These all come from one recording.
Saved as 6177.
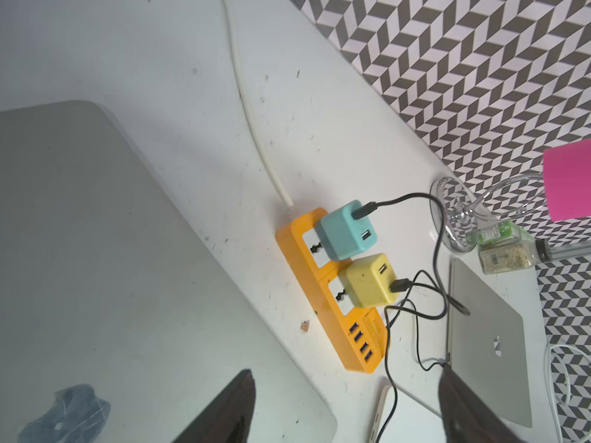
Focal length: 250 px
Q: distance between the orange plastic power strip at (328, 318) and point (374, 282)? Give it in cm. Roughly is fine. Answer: 6cm
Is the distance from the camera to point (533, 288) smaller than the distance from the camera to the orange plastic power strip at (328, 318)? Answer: nope
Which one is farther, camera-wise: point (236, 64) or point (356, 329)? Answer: point (236, 64)
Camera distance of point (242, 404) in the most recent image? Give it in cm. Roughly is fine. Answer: 8cm
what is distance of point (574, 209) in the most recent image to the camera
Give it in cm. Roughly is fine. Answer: 23cm
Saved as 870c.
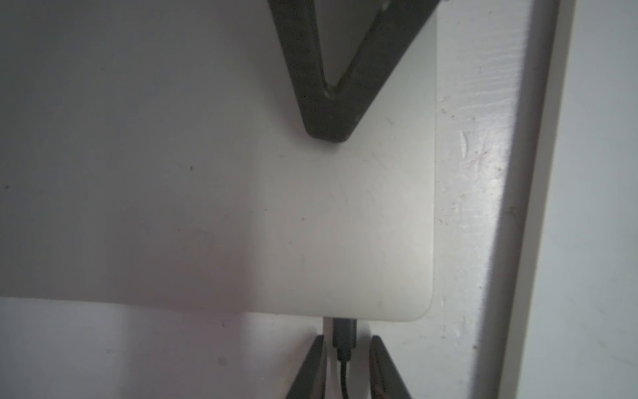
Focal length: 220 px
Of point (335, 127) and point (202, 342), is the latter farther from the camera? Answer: yep
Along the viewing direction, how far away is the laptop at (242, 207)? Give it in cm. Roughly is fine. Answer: 10cm
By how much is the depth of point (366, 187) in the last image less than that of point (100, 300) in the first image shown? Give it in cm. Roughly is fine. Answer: 9cm
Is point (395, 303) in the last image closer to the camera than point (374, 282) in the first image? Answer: yep
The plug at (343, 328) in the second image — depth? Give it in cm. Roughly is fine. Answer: 9cm
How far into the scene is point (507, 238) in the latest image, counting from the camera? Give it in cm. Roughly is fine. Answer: 9cm
